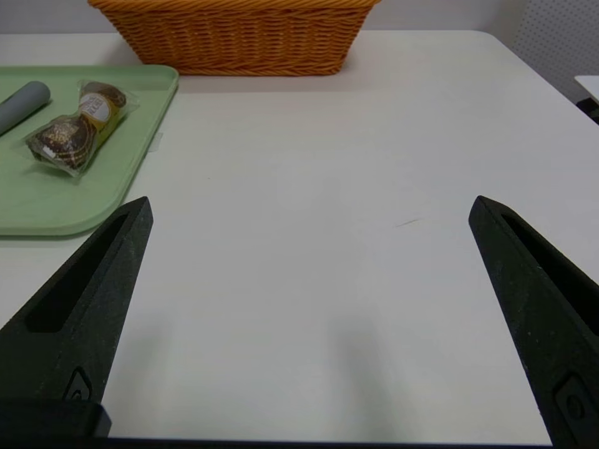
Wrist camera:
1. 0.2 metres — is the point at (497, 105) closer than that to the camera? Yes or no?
No.
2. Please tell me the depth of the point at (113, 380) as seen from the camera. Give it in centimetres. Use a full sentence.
In this image, the depth of the point at (113, 380) is roughly 18.5 centimetres.
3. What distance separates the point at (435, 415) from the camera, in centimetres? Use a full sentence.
From the lens, the point at (435, 415) is about 18.1 centimetres away.
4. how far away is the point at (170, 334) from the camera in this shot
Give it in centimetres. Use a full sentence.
The point at (170, 334) appears at a camera distance of 20.5 centimetres.
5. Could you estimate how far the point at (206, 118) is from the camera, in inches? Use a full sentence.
The camera is separated from the point at (206, 118) by 14.7 inches.
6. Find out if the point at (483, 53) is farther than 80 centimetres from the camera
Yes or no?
No.
